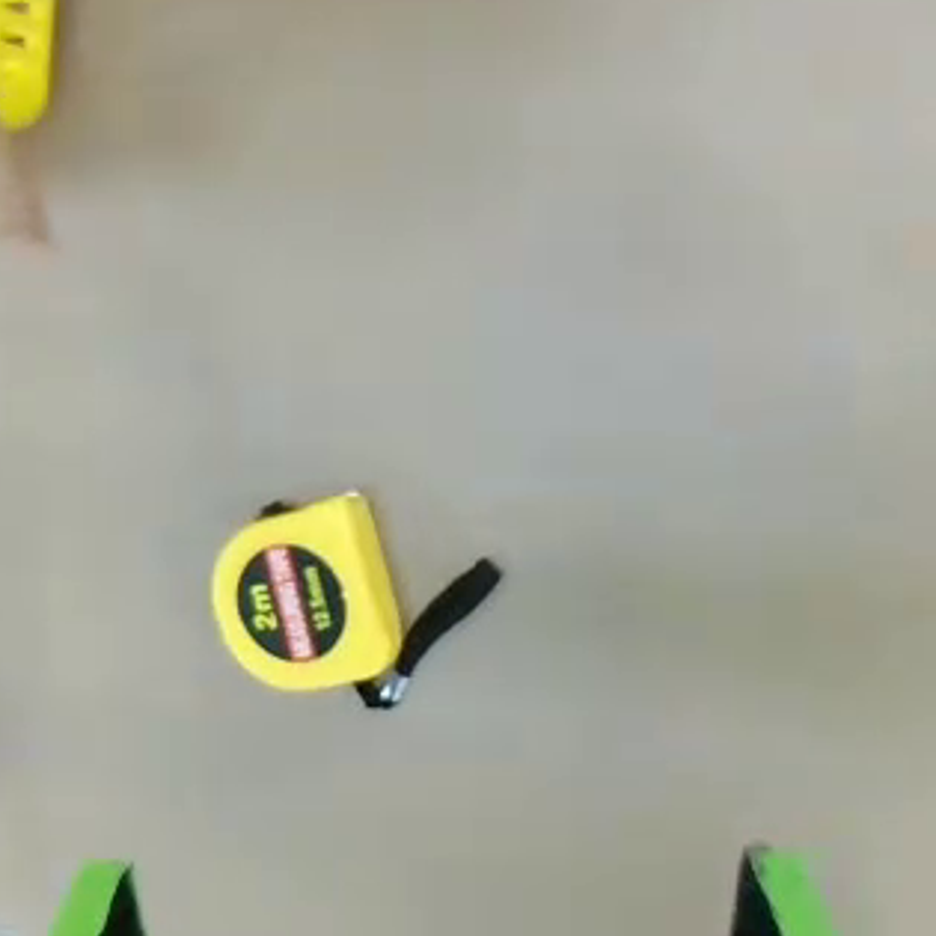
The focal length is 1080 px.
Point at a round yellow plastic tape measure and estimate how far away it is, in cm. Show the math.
Pixel: (304, 607)
Edges: (280, 515), (327, 687)
Size in pixels = √((327 − 280)² + (687 − 515)²) = 178 px
Physical size ≈ 5.7 cm
Depth = focal length × physical size / size in pixels = 1080 × 5.7 / 178 = 34.6 cm
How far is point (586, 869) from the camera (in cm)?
35.6
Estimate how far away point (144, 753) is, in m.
0.401
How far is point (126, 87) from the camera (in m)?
0.342
